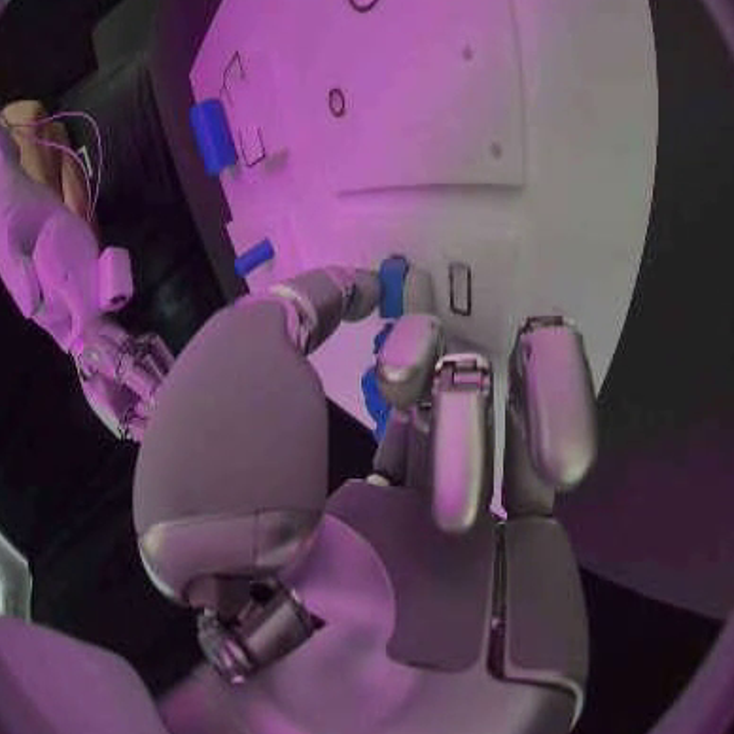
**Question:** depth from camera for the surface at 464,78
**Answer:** 2.6 inches

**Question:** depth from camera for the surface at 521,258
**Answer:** 3.8 inches

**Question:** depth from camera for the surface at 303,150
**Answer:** 5.8 inches

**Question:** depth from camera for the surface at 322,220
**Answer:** 6.7 inches

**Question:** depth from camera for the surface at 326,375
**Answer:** 13.2 inches

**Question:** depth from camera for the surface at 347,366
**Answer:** 10.9 inches

